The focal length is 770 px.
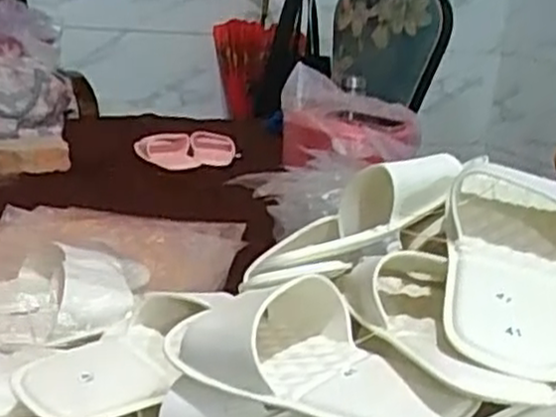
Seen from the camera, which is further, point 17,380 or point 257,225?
point 257,225

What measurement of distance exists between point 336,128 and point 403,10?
90.1cm

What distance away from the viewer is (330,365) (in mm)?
490

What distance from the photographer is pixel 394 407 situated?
1.401 ft

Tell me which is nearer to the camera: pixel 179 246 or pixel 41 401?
pixel 41 401

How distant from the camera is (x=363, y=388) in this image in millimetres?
457

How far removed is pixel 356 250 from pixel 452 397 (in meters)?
0.210

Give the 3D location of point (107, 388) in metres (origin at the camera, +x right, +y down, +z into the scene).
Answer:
(-0.130, 0.138, 0.591)

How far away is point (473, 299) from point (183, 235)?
751 millimetres

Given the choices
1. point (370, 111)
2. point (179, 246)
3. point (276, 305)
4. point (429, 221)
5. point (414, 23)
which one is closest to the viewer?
point (276, 305)

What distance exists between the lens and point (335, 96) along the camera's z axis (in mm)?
1859

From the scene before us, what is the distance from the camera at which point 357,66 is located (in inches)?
101.16

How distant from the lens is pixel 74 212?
124.3cm

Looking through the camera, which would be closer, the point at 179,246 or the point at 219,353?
the point at 219,353

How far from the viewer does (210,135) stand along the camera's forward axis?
5.658ft

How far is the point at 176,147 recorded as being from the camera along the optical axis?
1701mm

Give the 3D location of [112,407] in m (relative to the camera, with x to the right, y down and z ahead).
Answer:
(-0.124, 0.150, 0.579)

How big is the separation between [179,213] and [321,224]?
0.589 metres

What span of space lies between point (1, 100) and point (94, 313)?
0.909 m

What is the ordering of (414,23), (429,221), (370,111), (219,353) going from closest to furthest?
(219,353)
(429,221)
(370,111)
(414,23)

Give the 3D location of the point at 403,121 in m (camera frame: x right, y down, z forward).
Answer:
(0.281, -0.195, 1.717)

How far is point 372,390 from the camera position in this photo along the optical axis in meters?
0.454

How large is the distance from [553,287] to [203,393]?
0.239 meters
